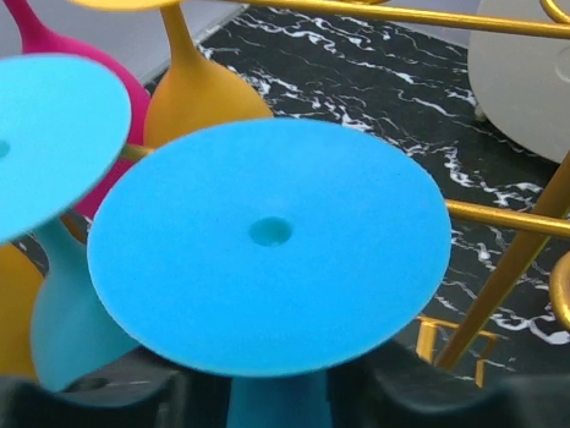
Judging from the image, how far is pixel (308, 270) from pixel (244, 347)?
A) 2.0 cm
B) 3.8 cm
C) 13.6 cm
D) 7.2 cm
A
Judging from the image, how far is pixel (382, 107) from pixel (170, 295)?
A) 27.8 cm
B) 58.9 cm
B
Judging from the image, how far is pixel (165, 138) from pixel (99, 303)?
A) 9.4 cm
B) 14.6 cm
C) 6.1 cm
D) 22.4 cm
A
